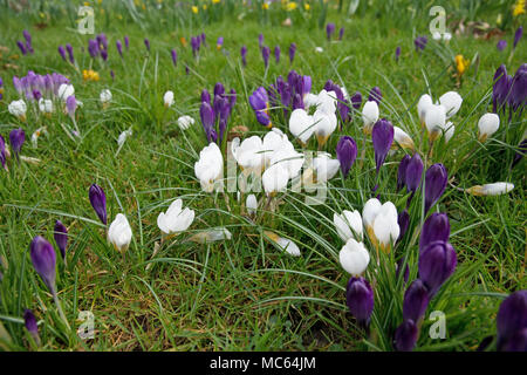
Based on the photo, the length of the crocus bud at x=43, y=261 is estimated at 4.5 centimetres.
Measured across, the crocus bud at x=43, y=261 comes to 1.7 centimetres.
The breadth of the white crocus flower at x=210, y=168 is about 2.7 centimetres.
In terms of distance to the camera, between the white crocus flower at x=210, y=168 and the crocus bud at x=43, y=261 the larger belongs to the white crocus flower.
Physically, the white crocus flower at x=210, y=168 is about 4.5 centimetres in length.
